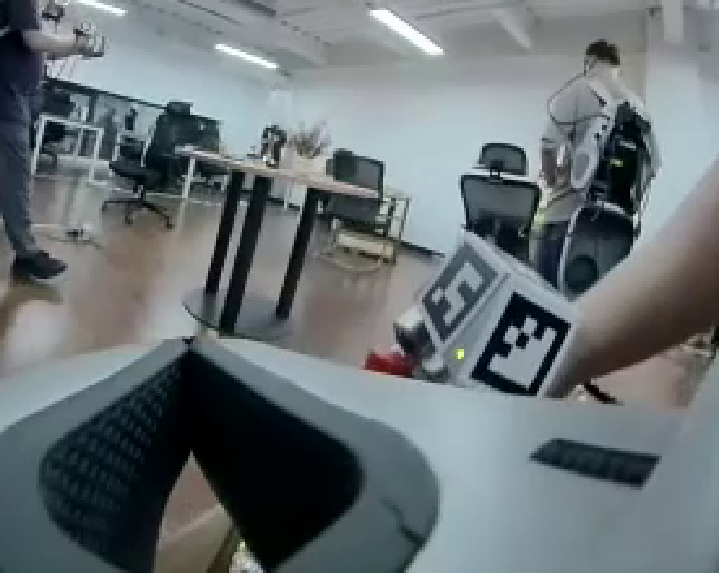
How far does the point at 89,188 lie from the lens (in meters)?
3.319

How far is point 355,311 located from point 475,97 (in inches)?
136.00

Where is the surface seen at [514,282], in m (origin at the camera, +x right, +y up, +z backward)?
(0.085, -0.001, -0.236)

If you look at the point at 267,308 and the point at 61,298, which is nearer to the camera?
the point at 61,298

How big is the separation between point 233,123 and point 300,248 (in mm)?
3565

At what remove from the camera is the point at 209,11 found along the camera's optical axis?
3.858 metres

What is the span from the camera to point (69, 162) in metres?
3.823

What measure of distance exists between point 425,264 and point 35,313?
162.88 inches

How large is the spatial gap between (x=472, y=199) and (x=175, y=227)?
232.9 centimetres

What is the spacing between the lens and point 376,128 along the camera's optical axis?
5289 millimetres

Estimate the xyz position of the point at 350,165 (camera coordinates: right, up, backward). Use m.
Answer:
(-0.042, 1.014, -3.390)

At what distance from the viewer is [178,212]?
12.264ft

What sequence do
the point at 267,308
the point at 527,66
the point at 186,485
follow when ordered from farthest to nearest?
the point at 527,66 → the point at 267,308 → the point at 186,485

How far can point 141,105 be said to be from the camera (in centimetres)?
395.5

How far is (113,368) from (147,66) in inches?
204.77

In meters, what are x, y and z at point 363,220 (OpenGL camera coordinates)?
(0.046, 0.557, -3.515)

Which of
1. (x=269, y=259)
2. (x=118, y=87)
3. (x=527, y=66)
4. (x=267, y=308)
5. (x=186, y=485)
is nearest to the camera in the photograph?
(x=186, y=485)

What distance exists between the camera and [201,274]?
2.318m

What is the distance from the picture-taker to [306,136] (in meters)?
1.687

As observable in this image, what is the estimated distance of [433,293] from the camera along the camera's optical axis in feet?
0.947

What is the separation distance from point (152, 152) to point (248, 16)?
243.4cm

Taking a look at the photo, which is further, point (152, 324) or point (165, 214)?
point (165, 214)

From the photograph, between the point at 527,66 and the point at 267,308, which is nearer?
the point at 267,308
